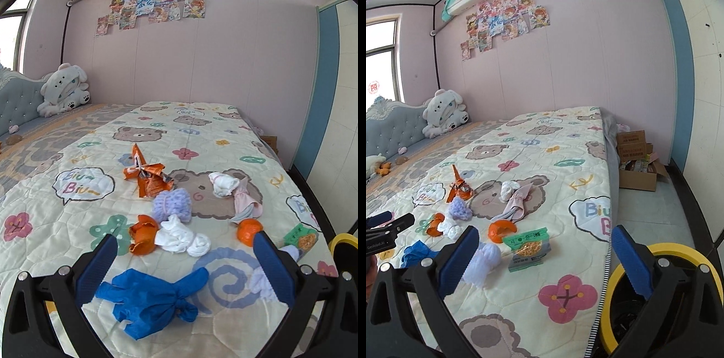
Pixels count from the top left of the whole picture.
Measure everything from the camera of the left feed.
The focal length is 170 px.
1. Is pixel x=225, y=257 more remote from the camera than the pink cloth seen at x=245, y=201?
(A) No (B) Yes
(A) No
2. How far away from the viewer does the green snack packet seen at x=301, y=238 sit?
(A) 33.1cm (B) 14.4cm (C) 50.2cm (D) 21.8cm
(D) 21.8cm
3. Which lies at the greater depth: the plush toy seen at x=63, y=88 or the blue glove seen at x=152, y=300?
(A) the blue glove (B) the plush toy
(B) the plush toy
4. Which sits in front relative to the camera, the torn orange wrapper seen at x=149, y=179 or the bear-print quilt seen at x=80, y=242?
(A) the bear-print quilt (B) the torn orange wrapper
(A) the bear-print quilt
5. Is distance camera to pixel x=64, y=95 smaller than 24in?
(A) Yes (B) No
(B) No
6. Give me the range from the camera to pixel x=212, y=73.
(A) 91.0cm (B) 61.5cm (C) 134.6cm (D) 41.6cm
(C) 134.6cm
